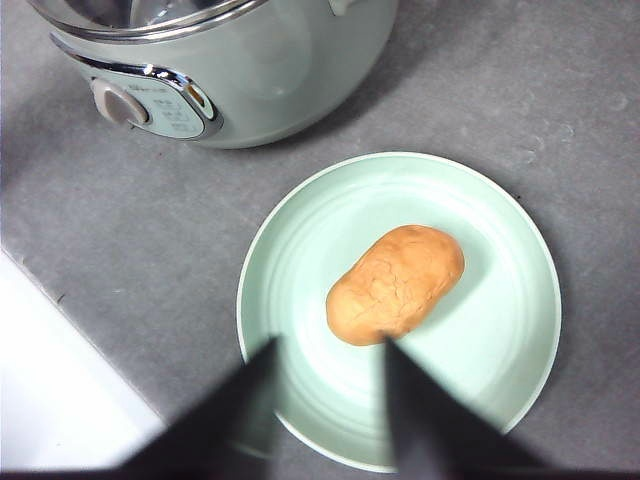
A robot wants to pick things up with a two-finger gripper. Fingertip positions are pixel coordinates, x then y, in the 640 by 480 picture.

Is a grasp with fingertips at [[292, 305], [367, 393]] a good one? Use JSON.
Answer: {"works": false, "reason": "slips"}

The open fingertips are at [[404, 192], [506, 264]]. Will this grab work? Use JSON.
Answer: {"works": false, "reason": "slips"}

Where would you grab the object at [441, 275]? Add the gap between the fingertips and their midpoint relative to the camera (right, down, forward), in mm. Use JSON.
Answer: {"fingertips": [[356, 251], [438, 334]], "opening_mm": 72, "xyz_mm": [42, 33, 282]}

